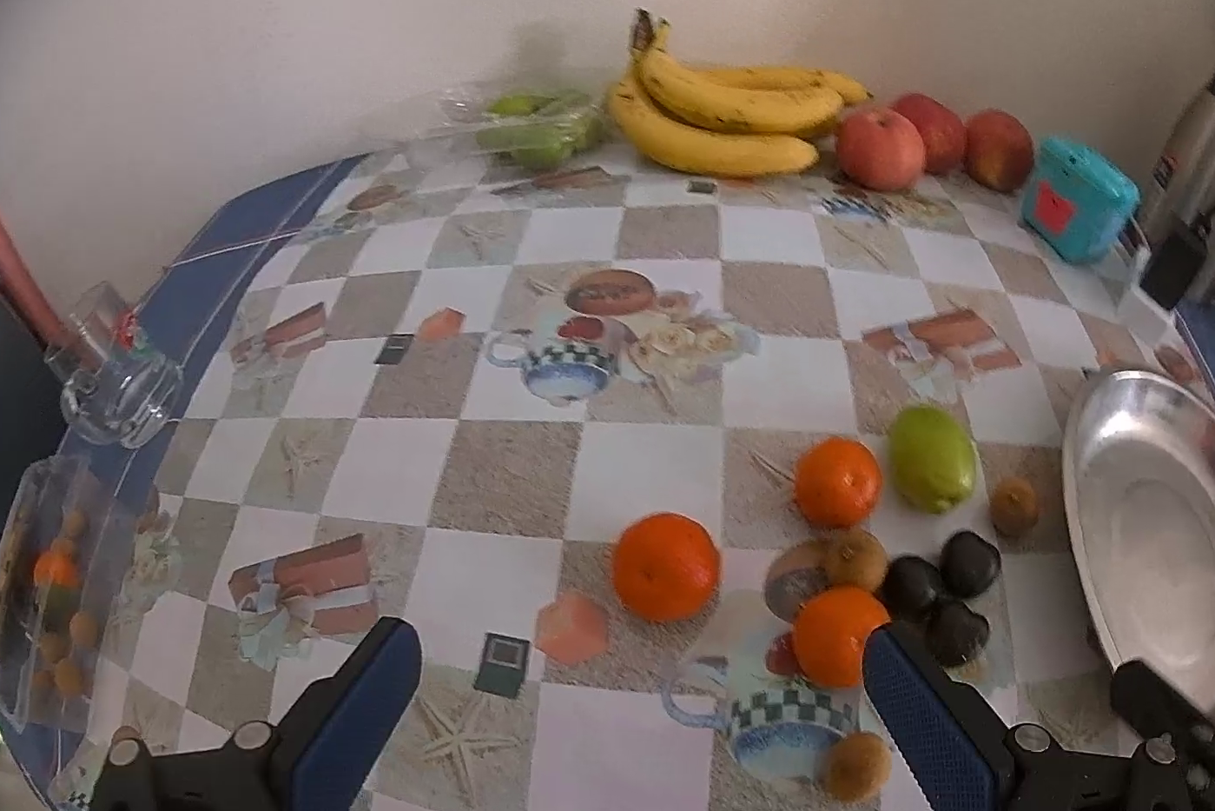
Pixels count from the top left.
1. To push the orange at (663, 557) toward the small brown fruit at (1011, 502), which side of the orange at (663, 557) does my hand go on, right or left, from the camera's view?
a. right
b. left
b.
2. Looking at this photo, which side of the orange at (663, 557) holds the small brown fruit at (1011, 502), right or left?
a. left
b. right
b.
